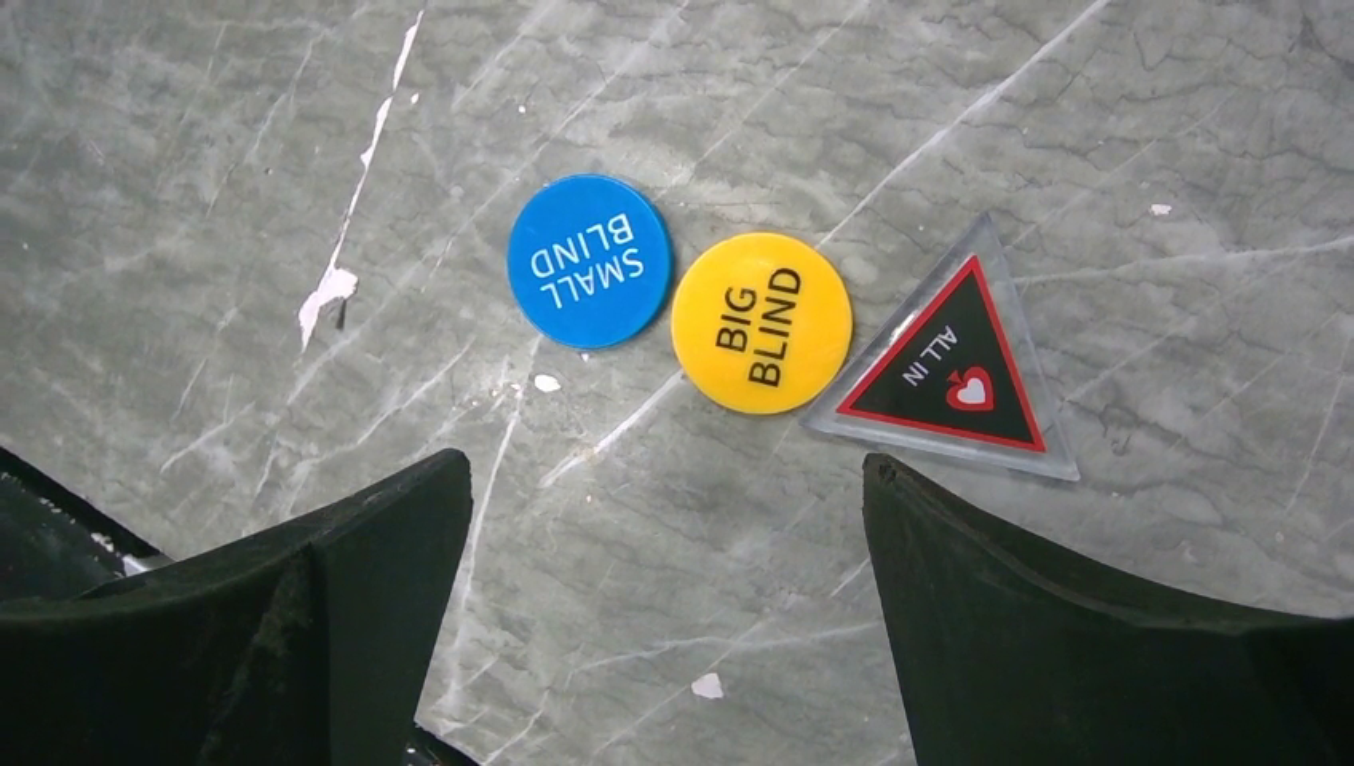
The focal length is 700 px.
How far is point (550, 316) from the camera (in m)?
0.205
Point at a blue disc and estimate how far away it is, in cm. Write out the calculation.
Location: (589, 248)
Endpoints: (589, 174), (589, 348)
Span in pixels = 348 − 174 = 174 px
True span ≈ 5.0 cm
Distance from the camera = focal length × true span ÷ span in pixels = 700 × 5.0 ÷ 174 = 20.1 cm
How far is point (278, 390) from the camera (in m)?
0.238
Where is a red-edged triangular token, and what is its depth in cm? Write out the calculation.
Location: (933, 394)
Endpoints: (805, 423), (1033, 346)
Span in pixels = √((1033 − 805)² + (423 − 346)²) = 241 px
True span ≈ 6.2 cm
Distance from the camera = focal length × true span ÷ span in pixels = 700 × 6.2 ÷ 241 = 18.0 cm
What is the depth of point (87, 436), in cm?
26.2
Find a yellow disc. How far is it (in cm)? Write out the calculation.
Location: (759, 304)
Endpoints: (698, 259), (825, 385)
Span in pixels = √((825 − 698)² + (385 − 259)²) = 179 px
True span ≈ 4.9 cm
Distance from the camera = focal length × true span ÷ span in pixels = 700 × 4.9 ÷ 179 = 19.2 cm
